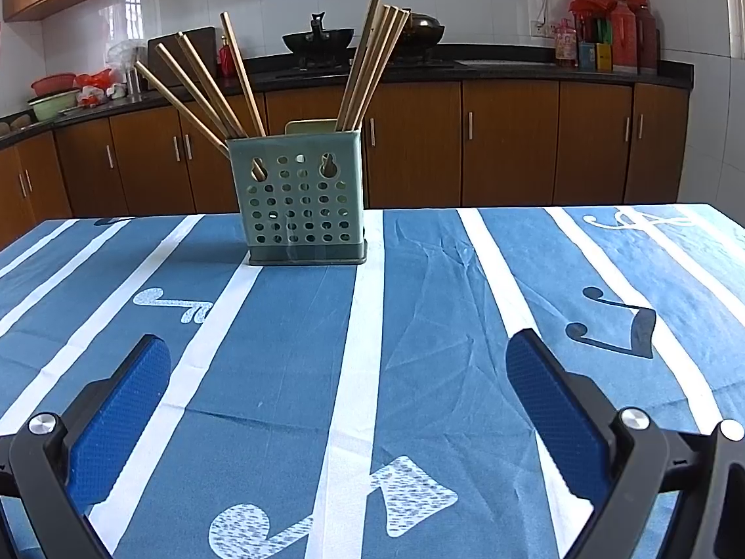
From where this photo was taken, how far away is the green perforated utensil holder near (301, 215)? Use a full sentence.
The distance from the camera to the green perforated utensil holder near (301, 215) is 406 millimetres.

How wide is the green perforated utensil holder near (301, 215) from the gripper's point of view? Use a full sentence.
From the image, the width of the green perforated utensil holder near (301, 215) is estimated at 125 millimetres.

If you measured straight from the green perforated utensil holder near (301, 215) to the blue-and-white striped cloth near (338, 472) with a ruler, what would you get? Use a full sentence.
The 3D distance between the green perforated utensil holder near (301, 215) and the blue-and-white striped cloth near (338, 472) comes to 258 millimetres.

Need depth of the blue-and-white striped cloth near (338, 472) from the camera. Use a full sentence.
Looking through the camera, the blue-and-white striped cloth near (338, 472) is about 198 millimetres away.

